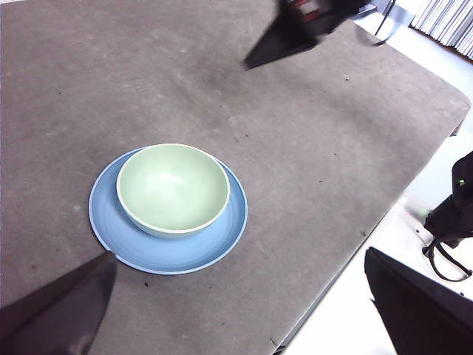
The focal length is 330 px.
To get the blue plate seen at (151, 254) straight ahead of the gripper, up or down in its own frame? Shift down.
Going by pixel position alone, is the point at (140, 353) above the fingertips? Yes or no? No.
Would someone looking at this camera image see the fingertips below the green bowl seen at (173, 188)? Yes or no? Yes.
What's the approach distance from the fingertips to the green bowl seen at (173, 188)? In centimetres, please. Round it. That'd be 33cm.
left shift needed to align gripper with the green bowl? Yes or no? yes
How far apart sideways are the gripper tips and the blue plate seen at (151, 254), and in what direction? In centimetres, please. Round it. It's 11cm to the left.
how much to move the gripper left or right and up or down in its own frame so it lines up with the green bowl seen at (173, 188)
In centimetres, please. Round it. It's 10cm to the left and 11cm down.
